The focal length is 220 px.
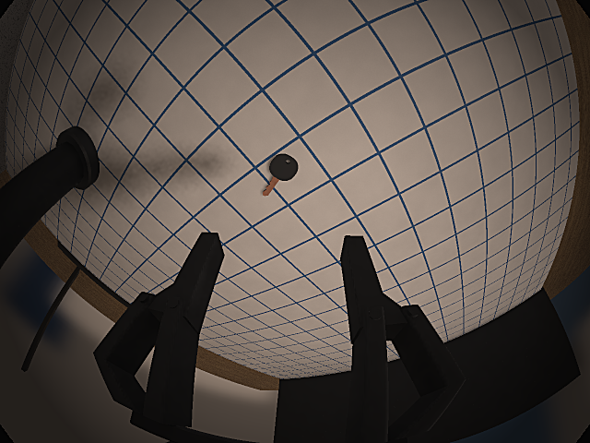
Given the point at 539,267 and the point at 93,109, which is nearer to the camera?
the point at 93,109

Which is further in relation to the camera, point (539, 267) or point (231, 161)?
point (539, 267)

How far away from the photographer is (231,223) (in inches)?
9.87

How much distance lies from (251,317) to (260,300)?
0.075 meters

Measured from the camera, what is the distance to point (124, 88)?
15.1cm

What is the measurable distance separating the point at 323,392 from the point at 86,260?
81.0 centimetres

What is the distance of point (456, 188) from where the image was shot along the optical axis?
0.659 ft

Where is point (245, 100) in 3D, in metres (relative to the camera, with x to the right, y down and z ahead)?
(-0.042, -0.103, 0.166)

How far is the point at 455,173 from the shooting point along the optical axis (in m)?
0.190

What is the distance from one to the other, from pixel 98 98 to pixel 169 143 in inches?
4.64

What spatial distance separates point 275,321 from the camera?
1.293 ft

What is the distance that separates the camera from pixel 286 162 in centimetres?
19.9

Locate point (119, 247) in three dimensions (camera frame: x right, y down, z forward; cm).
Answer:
(-30.6, 4.6, 30.2)

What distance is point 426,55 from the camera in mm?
127

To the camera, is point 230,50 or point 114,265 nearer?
point 230,50

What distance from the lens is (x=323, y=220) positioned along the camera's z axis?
0.786ft

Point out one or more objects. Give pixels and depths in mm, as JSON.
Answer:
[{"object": "key", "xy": [281, 171], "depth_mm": 204}]

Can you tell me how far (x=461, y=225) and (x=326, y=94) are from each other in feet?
0.749
